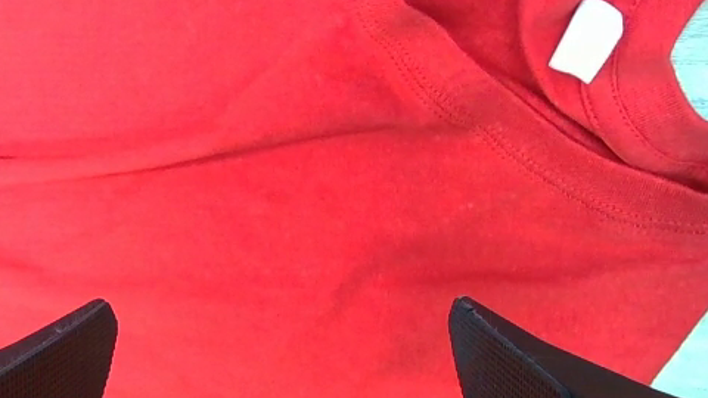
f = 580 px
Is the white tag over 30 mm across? No.
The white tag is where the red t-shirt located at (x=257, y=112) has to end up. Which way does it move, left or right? Right.
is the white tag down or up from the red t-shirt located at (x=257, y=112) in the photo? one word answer Up.
